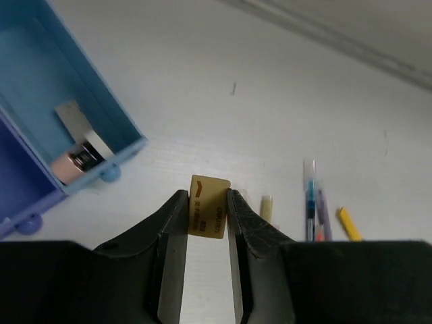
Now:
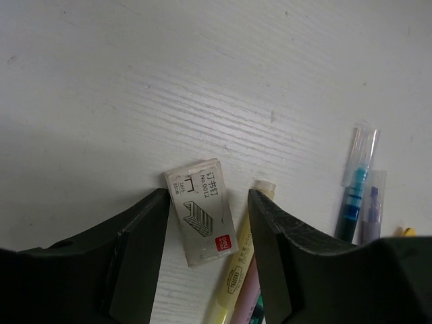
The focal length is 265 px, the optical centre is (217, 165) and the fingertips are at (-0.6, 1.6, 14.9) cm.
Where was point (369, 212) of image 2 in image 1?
[320, 203]
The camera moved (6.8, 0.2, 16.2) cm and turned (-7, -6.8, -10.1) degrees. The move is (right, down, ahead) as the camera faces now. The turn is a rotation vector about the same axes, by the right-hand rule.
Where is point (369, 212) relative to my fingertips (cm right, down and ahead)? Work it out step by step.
In image 1: (320, 203)
Lens distortion: small
Without the rotation = (320, 203) rotated by (7, 6.8, 10.1) degrees = (350, 193)
Disparity in x = 350 − 369 = -19 px
Pixels from centre = 350 − 217 = 133 px
Depth = (focal length × move right − pixels from centre × move ahead) / disparity = (265 × 6.8 − 133 × 16.2) / (-19) = (1802 − 2154.6) / (-19) = -352.6 / (-19) = 18.6 cm
Right of the camera ≈ 10.8 cm
Down from the camera ≈ 3.3 cm
From the fingertips = (right, down, depth) − fingertips = (10.8, 3.3, 18.6) − (-0.6, 1.6, 14.9) = (11.4, 1.7, 3.7) cm
Between the fingers? no
